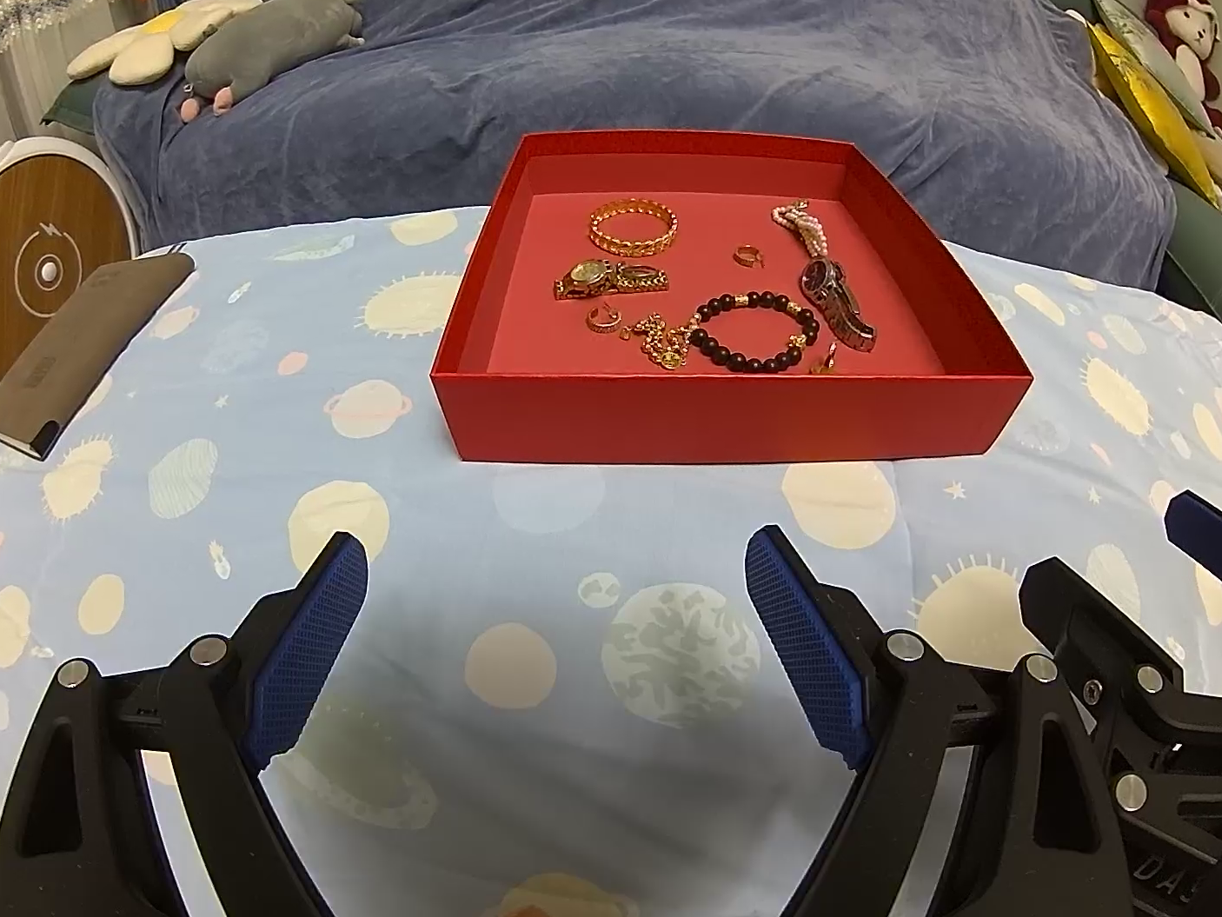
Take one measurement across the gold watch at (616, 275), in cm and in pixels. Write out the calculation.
Physical span ≈ 6.0 cm
Edge pixels: (555, 282), (664, 271)
Span in the image = √((664 - 555)² + (282 - 271)²) = 110 px
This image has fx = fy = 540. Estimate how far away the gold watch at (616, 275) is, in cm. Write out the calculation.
Distance from the camera = focal length × physical span / span in the image = 540 × 6.0 / 110 = 29.5 cm
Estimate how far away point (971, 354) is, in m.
0.20
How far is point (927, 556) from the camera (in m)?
0.17
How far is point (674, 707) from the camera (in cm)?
14.4
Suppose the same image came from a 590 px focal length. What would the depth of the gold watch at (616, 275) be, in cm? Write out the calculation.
Distance from the camera = focal length × physical span / span in the image = 590 × 6.0 / 110 = 32.2 cm
